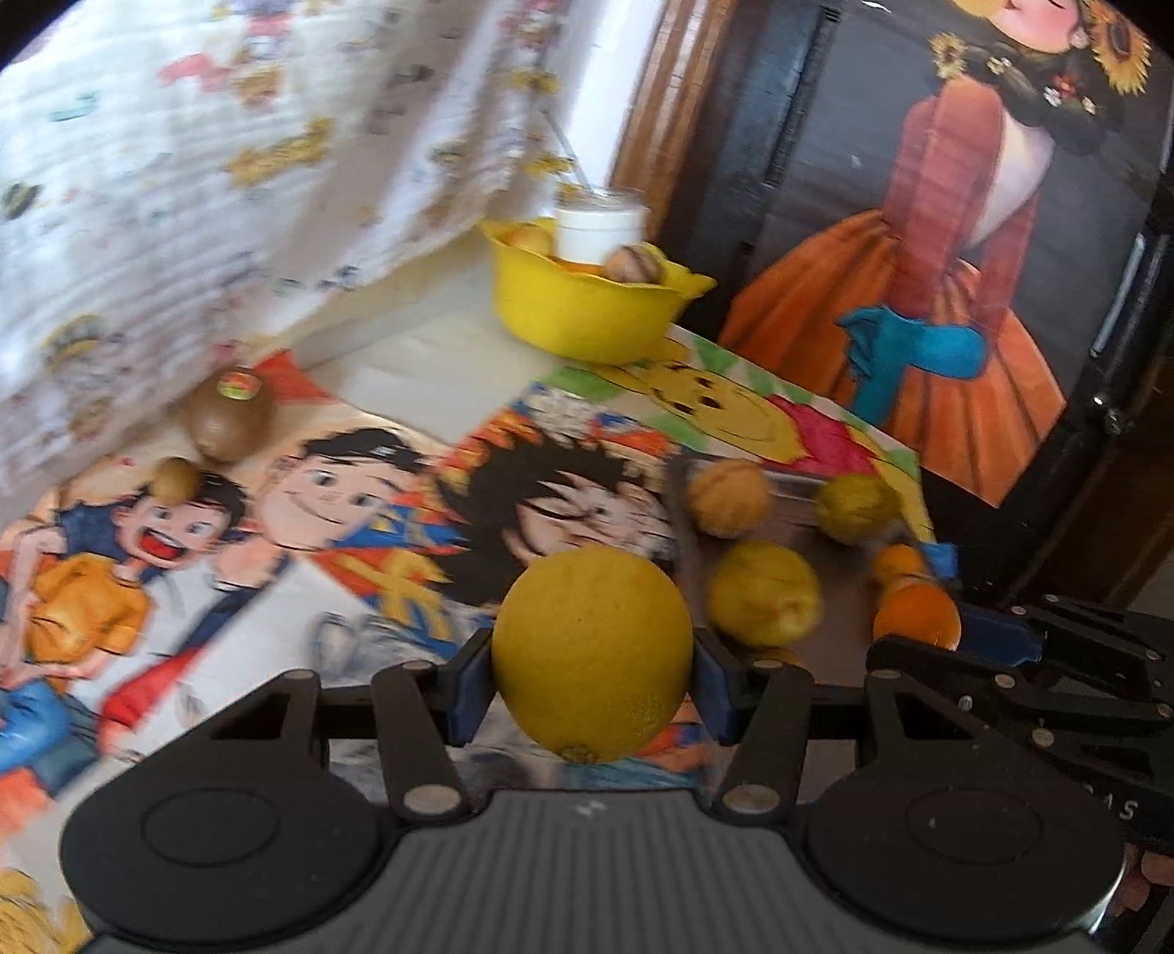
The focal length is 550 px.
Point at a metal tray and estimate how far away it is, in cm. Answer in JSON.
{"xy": [837, 643], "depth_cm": 28.8}
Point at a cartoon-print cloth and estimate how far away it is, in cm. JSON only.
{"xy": [210, 166], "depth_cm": 16.4}
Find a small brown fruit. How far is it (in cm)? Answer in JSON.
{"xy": [230, 409], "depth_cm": 24.4}
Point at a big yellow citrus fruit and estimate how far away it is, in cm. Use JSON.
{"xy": [593, 634], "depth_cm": 12.4}
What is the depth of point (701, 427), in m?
0.46
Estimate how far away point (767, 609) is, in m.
0.24
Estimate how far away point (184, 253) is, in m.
0.18
